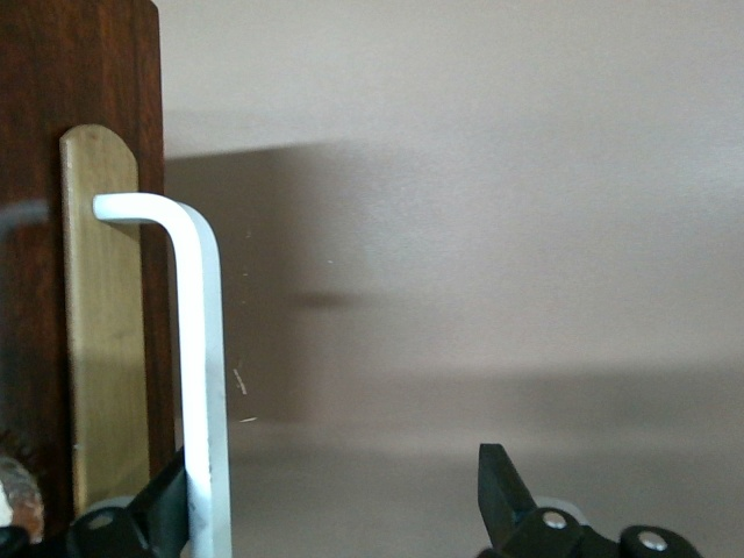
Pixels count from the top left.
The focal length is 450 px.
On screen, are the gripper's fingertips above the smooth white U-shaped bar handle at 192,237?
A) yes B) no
B
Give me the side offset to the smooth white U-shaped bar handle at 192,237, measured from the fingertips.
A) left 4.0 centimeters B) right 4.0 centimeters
A
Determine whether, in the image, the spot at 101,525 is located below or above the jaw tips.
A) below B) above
A
